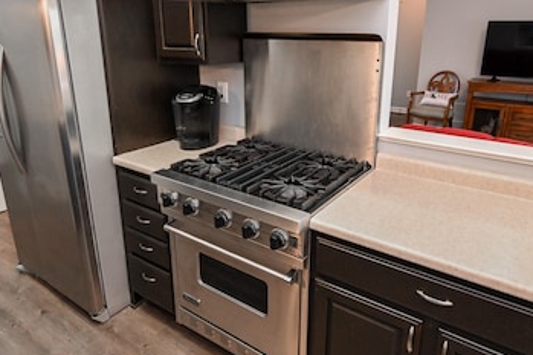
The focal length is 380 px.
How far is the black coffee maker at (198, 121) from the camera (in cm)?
208.6
